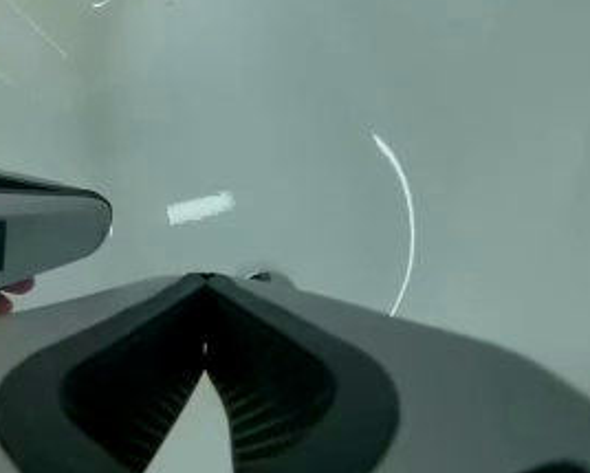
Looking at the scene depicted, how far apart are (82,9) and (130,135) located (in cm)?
32.7

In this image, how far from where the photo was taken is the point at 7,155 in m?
0.29

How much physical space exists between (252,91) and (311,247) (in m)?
0.18

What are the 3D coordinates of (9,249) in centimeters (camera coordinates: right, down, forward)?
(-9.4, 1.2, 9.0)

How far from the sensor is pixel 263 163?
334 mm

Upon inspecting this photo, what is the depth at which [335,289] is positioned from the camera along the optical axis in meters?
0.30

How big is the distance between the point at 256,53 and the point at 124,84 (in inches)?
8.58

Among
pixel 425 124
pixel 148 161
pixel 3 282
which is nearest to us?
pixel 3 282

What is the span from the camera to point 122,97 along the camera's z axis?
40.2 cm

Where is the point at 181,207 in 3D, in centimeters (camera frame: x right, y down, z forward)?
(-12.3, -2.8, 35.7)

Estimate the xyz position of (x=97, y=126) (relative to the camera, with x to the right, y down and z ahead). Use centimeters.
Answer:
(-27.7, -14.4, 39.8)

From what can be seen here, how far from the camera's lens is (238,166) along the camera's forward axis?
0.34 meters

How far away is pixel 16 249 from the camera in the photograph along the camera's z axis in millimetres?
93

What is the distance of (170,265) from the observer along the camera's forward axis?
350 mm

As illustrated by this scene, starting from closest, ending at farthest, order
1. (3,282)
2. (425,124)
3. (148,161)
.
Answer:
(3,282)
(425,124)
(148,161)

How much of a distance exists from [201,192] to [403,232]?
0.676 feet

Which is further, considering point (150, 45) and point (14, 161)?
point (150, 45)

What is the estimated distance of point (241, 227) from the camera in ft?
1.11

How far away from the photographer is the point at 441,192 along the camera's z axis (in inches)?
10.25

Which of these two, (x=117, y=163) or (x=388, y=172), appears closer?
(x=388, y=172)

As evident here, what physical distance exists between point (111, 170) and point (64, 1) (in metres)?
0.38

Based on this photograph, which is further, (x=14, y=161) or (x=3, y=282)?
(x=14, y=161)

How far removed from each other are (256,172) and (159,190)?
0.12 metres
